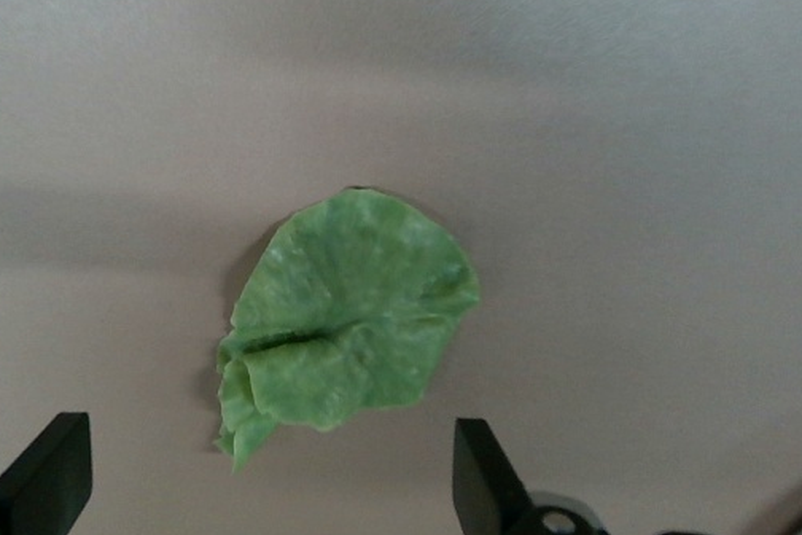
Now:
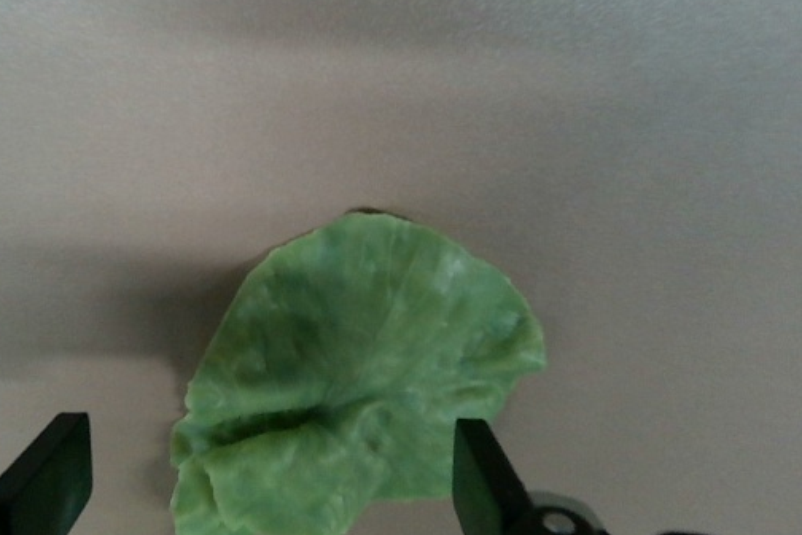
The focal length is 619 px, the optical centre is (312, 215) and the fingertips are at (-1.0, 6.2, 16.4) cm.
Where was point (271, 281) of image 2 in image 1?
[293, 234]
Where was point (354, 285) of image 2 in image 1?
[347, 238]
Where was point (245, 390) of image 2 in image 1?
[273, 312]
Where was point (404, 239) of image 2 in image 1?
[381, 206]
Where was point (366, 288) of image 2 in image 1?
[356, 240]
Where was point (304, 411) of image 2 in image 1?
[313, 329]
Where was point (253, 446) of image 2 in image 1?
[277, 352]
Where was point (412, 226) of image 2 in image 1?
[386, 198]
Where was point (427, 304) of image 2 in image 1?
[396, 251]
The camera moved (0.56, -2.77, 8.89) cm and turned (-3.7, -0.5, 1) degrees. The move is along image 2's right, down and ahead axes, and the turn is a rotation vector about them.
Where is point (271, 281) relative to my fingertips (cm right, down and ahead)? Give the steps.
Same point in image 1: (293, 234)
Lens distortion: small
Corrected for the turn = (293, 234) rotated by (3.7, 0.5, -1) degrees = (298, 194)
Shift in y = 194 − 281 = -87 px
Pixels from centre = 194 − 215 = -21 px
Depth = (focal length × move down − pixels from centre × move ahead) / shift = (619 × (-2.77) − (-21) × 8.89) / (-87) = (-1714.63 − (-186.69)) / (-87) = -1527.94 / (-87) = 17.6 cm
Right of the camera = (x − centre x) × depth / focal length = (271 − 312) × 17.6 / 619 = -1.2 cm
Down from the camera = (y − centre y) × depth / focal length = (281 − 215) × 17.6 / 619 = 1.9 cm
Offset = (right, down, depth) − fingertips = (-1.2, 1.9, 17.6) − (-1.0, 6.2, 16.4) = (-0.2, -4.3, 1.2) cm
Would closing now pinch that exact spot? no
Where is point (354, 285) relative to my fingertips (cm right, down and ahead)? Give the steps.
Same point in image 1: (347, 238)
Lens distortion: small
Corrected for the turn = (347, 238) rotated by (3.7, 0.5, -1) degrees = (352, 197)
Shift in y = 197 − 285 = -88 px
Pixels from centre = 197 − 215 = -18 px
Depth = (focal length × move down − pixels from centre × move ahead) / shift = (619 × (-2.77) − (-18) × 8.89) / (-88) = (-1714.63 − (-160.02)) / (-88) = -1554.61 / (-88) = 17.7 cm
Right of the camera = (x − centre x) × depth / focal length = (354 − 312) × 17.7 / 619 = 1.2 cm
Down from the camera = (y − centre y) × depth / focal length = (285 − 215) × 17.7 / 619 = 2.0 cm
Offset = (right, down, depth) − fingertips = (1.2, 2.0, 17.7) − (-1.0, 6.2, 16.4) = (2.2, -4.2, 1.3) cm
Would closing now pinch that exact spot? no
